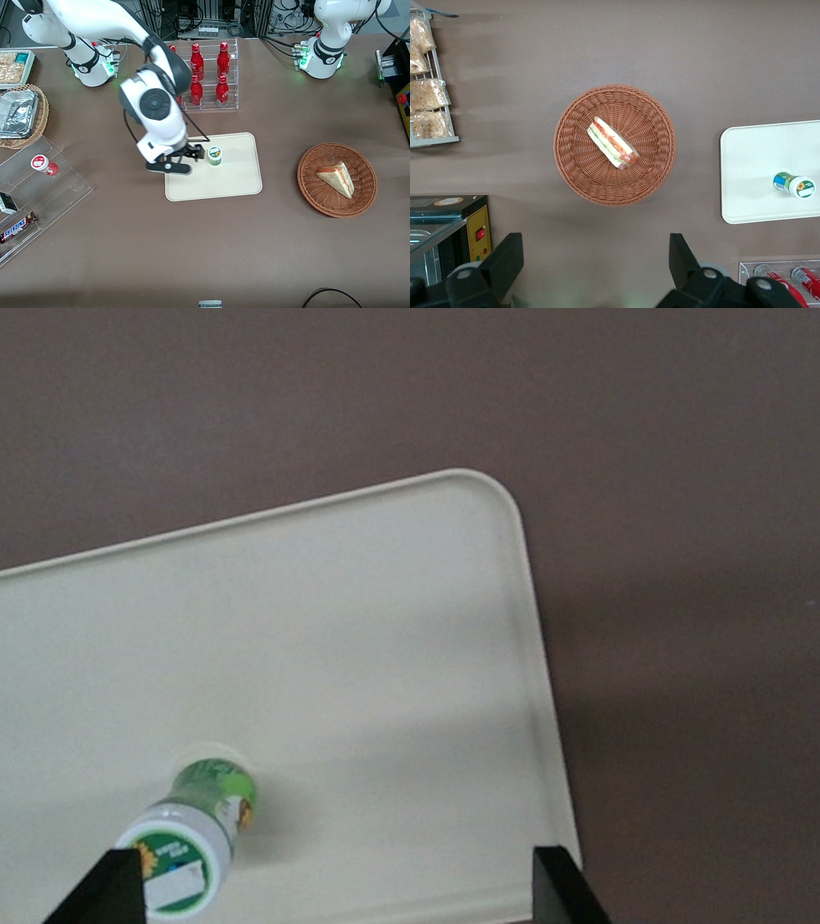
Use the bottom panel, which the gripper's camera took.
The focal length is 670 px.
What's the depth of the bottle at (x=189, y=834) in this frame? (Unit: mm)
313 mm
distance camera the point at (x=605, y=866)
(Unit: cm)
40.0 cm
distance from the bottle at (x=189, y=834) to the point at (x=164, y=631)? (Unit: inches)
4.7 in
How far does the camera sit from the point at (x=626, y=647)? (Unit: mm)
378 mm
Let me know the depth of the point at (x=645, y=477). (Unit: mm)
362 mm
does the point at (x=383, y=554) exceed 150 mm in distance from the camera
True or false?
true
